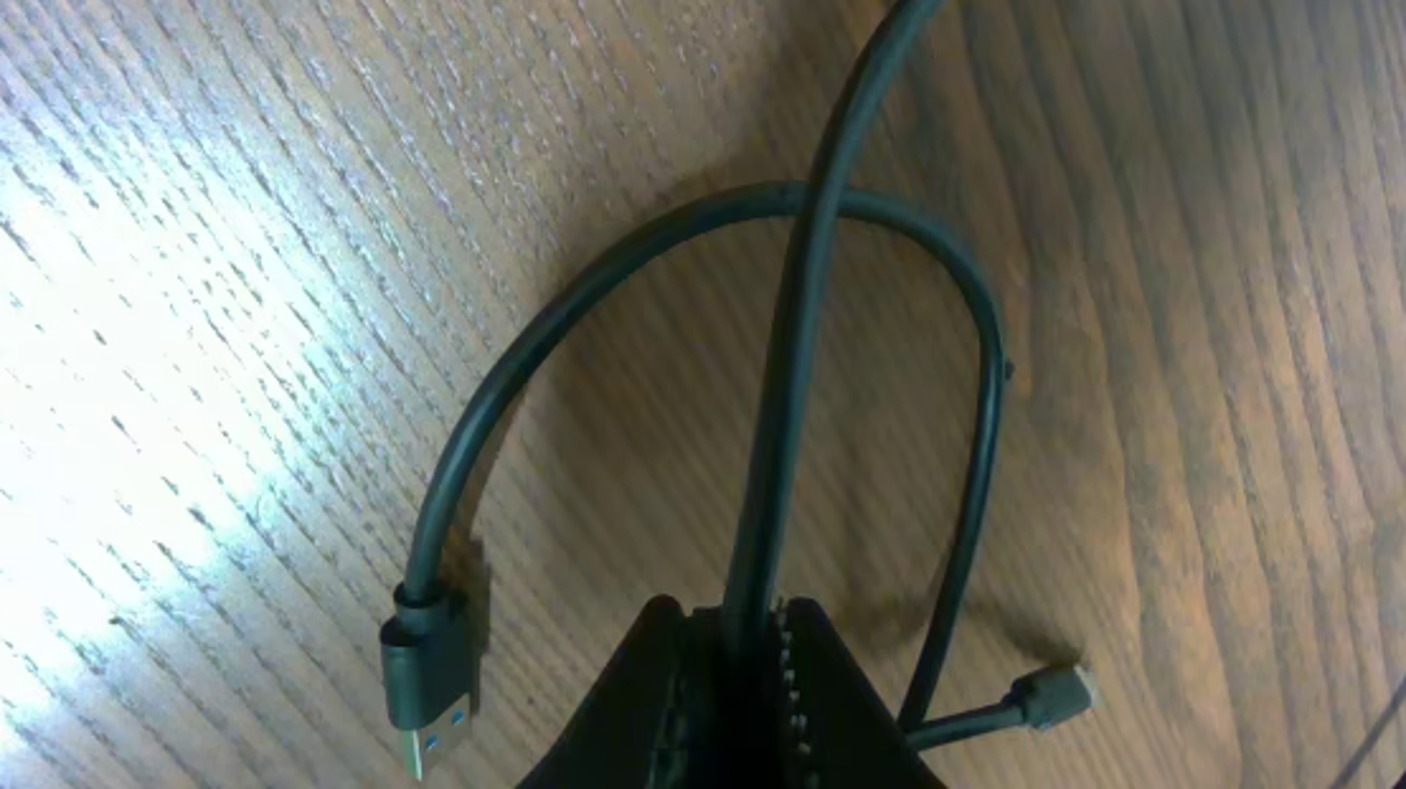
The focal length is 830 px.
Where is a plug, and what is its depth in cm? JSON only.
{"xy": [427, 655], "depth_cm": 13.5}
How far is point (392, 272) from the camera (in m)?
0.126
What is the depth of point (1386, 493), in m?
0.203
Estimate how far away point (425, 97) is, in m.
0.122
